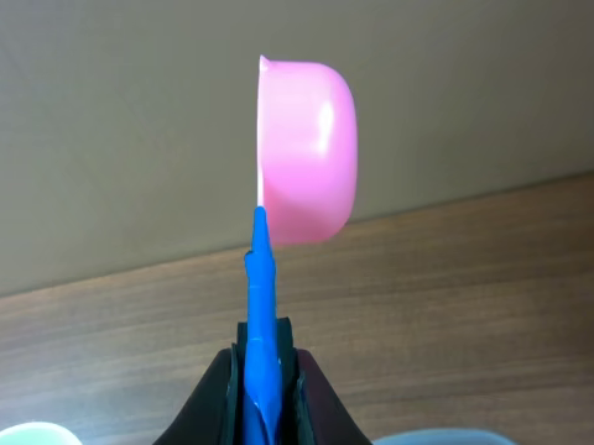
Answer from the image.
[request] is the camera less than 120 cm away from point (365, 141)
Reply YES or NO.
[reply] YES
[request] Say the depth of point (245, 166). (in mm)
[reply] 475 mm
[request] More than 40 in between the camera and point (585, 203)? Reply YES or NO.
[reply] NO
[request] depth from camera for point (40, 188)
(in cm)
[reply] 46 cm
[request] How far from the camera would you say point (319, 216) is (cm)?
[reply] 14 cm
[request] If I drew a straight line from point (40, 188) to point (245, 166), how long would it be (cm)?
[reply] 25 cm
